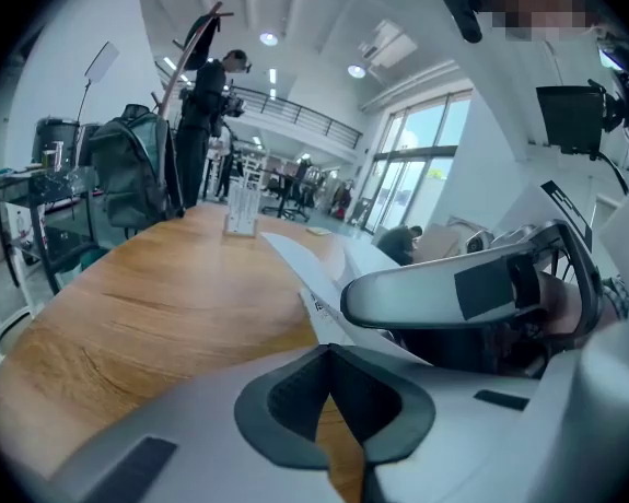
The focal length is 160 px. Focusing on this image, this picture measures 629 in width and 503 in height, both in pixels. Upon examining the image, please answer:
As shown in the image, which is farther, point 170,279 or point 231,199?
point 231,199

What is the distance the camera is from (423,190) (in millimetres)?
3133

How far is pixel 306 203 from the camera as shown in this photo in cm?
328.5

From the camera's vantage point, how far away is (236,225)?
48.9cm

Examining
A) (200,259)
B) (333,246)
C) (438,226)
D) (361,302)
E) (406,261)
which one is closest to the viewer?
(361,302)

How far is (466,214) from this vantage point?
79.84 inches

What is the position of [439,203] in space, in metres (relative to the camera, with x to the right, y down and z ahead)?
(2.255, -0.909, 2.539)

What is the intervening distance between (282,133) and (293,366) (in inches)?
246.98

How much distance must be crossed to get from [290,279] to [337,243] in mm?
470

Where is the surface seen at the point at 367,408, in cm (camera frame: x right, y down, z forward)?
(2.5, 7.6, 5.9)

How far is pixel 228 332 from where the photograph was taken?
18.8cm

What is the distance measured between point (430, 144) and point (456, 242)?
2551 millimetres

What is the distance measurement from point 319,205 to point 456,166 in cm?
410.2

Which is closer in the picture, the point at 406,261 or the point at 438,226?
the point at 406,261

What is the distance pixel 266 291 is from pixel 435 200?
12.223 ft

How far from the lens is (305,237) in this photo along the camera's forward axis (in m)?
0.707

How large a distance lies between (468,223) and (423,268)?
3029 mm

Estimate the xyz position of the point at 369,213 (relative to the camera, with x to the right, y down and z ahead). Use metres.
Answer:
(1.632, -1.152, 4.797)

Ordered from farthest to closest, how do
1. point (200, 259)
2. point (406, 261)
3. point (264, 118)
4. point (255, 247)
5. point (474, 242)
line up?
point (264, 118)
point (406, 261)
point (255, 247)
point (200, 259)
point (474, 242)

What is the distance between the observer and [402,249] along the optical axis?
2.068 metres

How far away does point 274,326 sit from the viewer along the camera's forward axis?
0.224 m

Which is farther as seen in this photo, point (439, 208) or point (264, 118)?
point (264, 118)

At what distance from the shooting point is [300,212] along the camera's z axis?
3.407 metres
